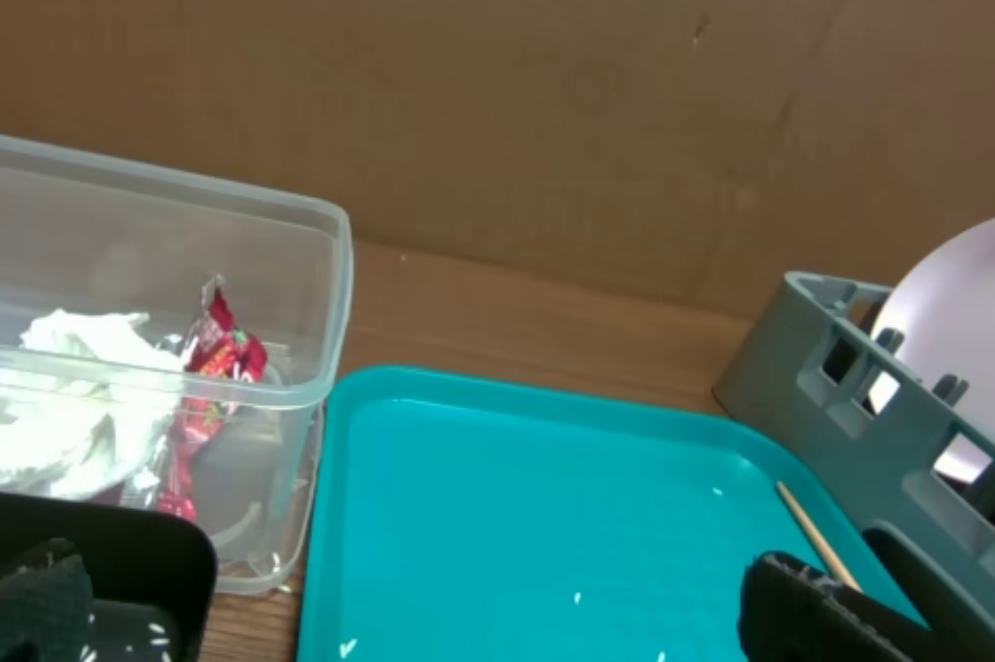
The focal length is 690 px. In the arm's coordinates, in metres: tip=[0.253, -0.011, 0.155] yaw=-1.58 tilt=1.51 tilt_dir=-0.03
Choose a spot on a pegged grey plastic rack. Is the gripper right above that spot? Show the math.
Pegged grey plastic rack: at (989, 566)
Spot straight below the gripper: below the image
Offset right in the image ≈ 0.308 m
Offset up in the image ≈ 0.158 m
Image right, in the arm's axes = (cos(yaw), sin(yaw)) = (cos(-1.58), sin(-1.58)) = (-0.009, -1.000)
Image up, in the arm's axes = (-sin(yaw), cos(yaw)) = (1.000, -0.009)
Move = offset right * image right + offset up * image up = 0.308 * (-0.009, -1.000) + 0.158 * (1.000, -0.009) = (0.155, -0.309) m
Target = tip + move = (0.253, -0.011) + (0.155, -0.309) = (0.408, -0.320) m
Length of the move = sqrt(0.155^2 + (-0.309)^2) = 0.346 m
Lined up (within 0.02 m)? 0.346 >= 0.02, so no
